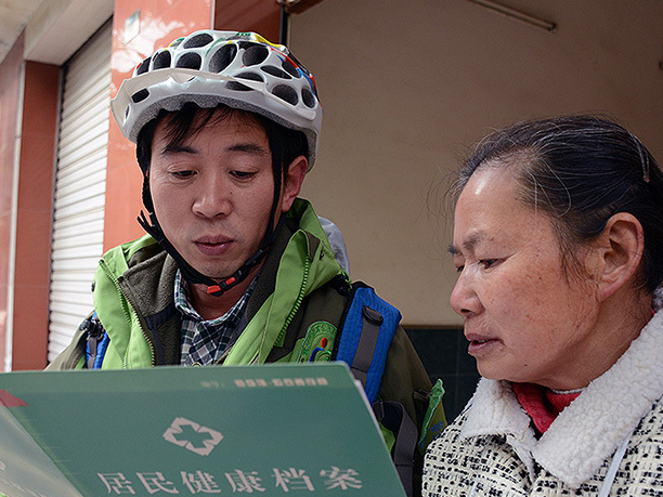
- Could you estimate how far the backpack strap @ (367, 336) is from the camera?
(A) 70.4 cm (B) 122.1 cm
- (B)
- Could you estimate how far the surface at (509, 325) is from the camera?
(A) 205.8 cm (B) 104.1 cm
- (B)
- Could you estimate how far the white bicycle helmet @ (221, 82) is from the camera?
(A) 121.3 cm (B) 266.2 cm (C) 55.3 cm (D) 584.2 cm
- (A)
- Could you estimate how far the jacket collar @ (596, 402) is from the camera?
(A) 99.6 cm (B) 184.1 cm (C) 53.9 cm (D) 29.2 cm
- (A)
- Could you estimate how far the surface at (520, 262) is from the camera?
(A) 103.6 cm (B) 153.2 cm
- (A)
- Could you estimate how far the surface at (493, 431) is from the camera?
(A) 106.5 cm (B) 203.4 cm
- (A)
